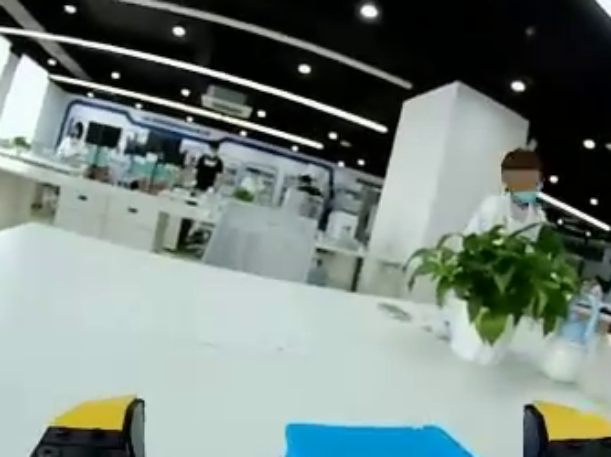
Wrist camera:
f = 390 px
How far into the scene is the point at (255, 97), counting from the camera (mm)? Looks like 5171 mm.
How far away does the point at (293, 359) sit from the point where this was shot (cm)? 60.6 cm, roughly.
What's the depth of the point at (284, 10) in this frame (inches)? Estimated at 121.2 in.
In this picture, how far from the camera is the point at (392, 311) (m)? It's 1.127 m away.
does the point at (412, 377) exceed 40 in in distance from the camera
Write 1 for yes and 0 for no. 0
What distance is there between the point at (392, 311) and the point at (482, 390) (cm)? Approximately 52.9 cm.
